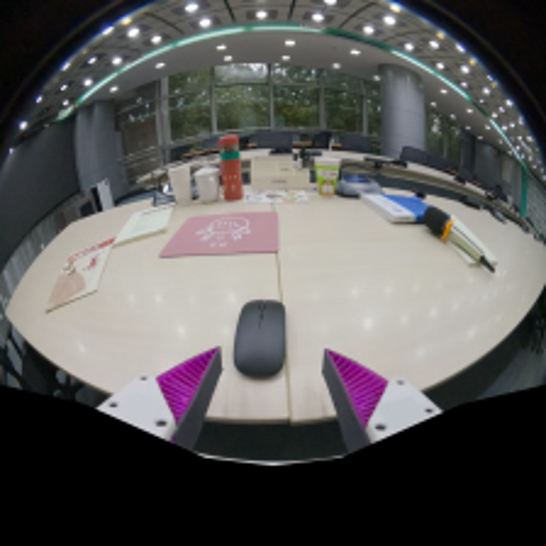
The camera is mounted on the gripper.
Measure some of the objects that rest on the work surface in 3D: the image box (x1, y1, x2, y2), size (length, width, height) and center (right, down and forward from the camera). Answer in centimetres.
- black computer mouse: [234, 300, 285, 378]; [9.4, 5.4, 2.8]; [-1.3, 7.5, 23.9] cm

